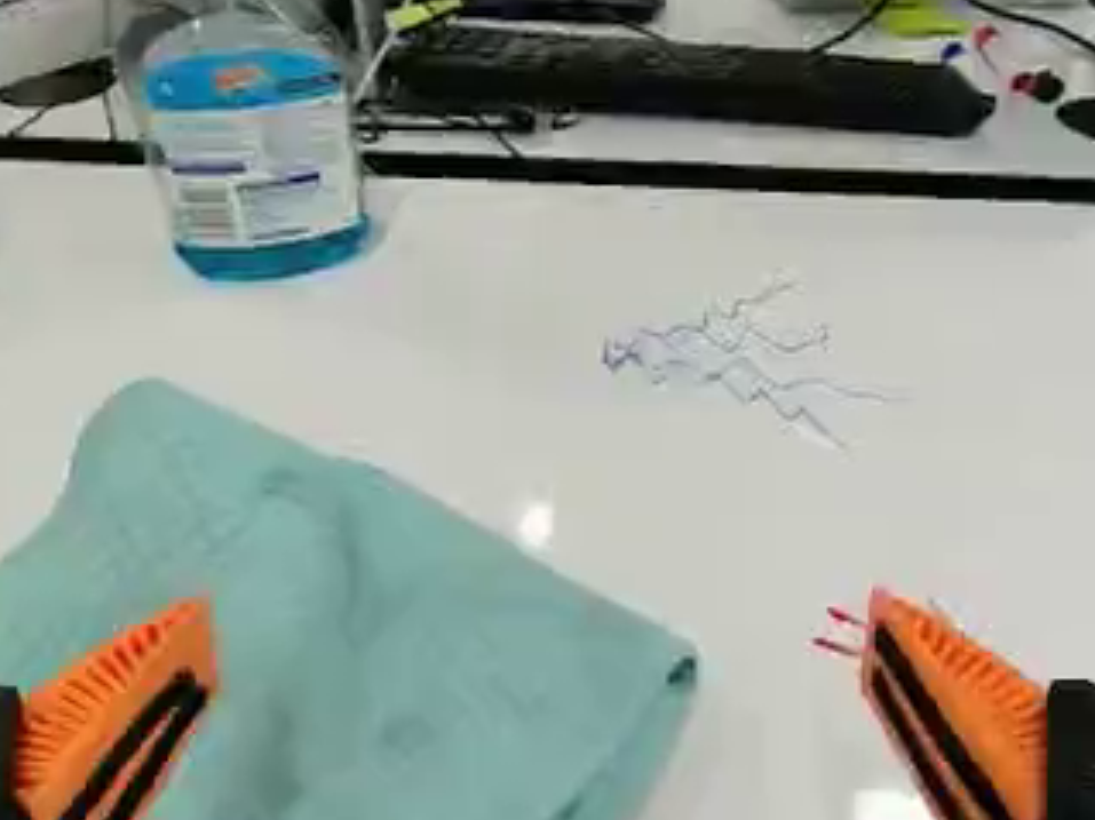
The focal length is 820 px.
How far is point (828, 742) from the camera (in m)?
0.26
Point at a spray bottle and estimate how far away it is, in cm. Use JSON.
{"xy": [228, 53], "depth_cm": 39.1}
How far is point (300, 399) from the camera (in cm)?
39.0
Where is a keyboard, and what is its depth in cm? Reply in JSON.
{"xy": [454, 63], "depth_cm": 61.5}
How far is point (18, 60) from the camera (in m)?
0.66
